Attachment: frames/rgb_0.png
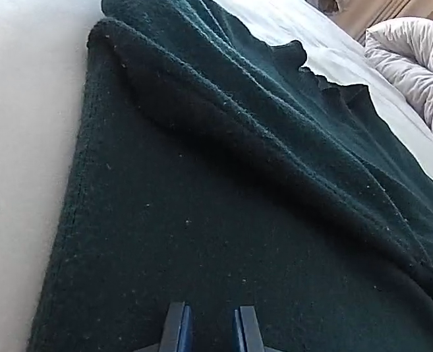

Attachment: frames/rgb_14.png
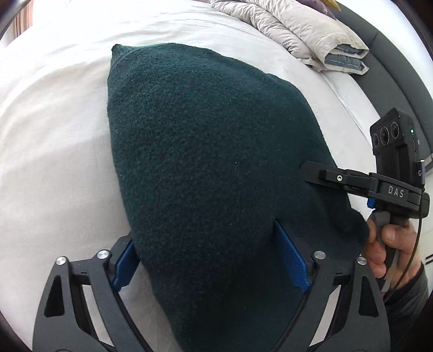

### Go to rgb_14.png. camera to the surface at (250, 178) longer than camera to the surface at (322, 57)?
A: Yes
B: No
B

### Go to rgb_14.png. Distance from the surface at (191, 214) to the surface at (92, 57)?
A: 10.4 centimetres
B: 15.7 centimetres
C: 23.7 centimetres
C

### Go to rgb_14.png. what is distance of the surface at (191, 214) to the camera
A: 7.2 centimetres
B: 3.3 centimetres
A

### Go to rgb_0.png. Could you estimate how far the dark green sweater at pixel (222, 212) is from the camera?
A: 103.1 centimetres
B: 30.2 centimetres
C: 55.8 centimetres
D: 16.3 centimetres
D

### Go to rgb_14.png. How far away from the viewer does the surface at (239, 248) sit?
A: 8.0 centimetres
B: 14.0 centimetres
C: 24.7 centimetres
A

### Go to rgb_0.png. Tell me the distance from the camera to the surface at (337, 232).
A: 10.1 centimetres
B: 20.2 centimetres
B

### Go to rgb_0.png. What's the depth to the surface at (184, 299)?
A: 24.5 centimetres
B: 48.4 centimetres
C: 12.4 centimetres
C

